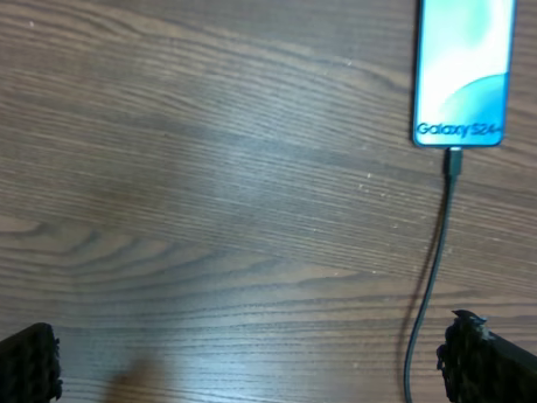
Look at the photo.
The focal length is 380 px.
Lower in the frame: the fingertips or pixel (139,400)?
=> pixel (139,400)
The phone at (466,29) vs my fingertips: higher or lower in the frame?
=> higher
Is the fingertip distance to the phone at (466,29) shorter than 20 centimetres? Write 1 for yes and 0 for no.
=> 0
